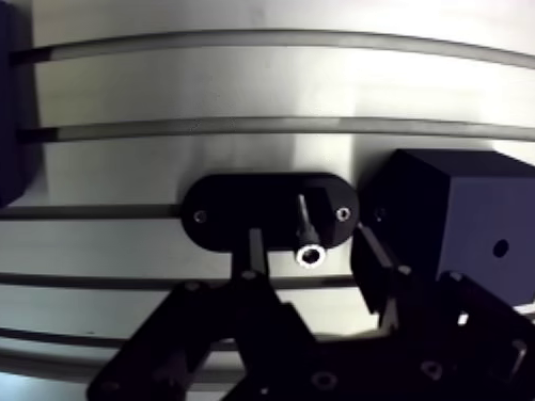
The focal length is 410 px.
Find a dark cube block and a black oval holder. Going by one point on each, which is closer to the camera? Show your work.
Dark cube block: pixel (466, 219), depth ~ 16.9 cm
Black oval holder: pixel (215, 208), depth ~ 22.9 cm
Comparison: 16.9 < 22.9
Closer to the camera: dark cube block
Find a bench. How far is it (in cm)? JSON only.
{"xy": [215, 85], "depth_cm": 22.1}
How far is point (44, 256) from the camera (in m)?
0.25
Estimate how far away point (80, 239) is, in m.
0.25
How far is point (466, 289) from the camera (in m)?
0.12
